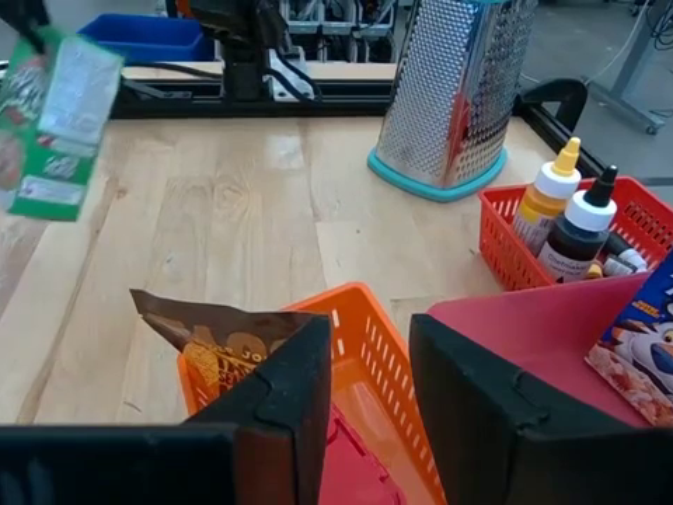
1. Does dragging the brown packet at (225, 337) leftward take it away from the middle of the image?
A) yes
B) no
A) yes
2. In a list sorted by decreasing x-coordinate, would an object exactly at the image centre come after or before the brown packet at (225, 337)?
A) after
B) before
B) before
